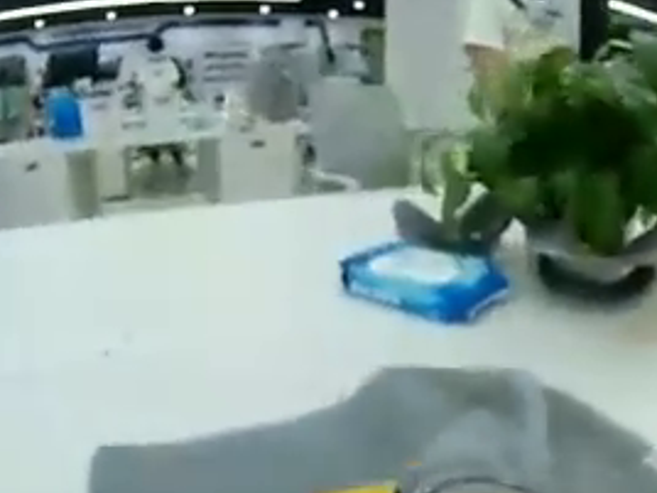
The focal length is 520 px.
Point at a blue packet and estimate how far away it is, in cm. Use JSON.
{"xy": [444, 288], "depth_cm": 53.1}
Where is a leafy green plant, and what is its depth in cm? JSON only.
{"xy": [596, 148], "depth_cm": 50.9}
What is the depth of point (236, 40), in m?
5.330
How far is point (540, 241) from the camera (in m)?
0.554
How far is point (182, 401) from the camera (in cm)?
37.9
